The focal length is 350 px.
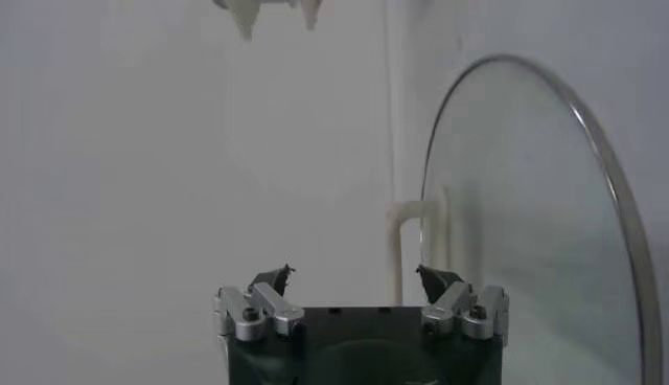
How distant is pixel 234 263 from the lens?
1.905ft

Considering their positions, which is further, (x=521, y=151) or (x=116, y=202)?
(x=116, y=202)

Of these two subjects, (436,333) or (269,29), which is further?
(269,29)

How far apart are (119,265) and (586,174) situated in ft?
2.093

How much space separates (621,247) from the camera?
0.134 metres

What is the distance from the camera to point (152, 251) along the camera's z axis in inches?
22.40

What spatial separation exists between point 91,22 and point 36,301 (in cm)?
46.8

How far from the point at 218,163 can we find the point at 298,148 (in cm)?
13.7

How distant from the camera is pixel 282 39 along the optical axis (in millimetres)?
600

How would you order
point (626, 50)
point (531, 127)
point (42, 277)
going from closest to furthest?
point (626, 50) → point (531, 127) → point (42, 277)

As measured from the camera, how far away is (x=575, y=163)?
156 mm

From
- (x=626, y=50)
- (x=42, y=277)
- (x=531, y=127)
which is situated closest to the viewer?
(x=626, y=50)

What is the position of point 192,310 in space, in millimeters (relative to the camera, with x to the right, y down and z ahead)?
(-240, 194, 572)

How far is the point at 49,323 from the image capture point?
0.552 meters

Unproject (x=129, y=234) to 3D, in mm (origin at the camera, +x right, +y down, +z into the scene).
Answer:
(-344, 68, 567)

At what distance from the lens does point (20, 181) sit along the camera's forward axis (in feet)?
1.818

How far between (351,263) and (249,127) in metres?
0.293

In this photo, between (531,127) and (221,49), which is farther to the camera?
(221,49)

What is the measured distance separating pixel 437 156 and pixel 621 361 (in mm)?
224

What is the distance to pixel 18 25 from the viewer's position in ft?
1.846

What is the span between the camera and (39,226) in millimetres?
555

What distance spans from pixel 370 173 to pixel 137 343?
19.04 inches

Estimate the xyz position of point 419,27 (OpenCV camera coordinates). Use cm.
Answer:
(9.1, -18.1, 37.3)
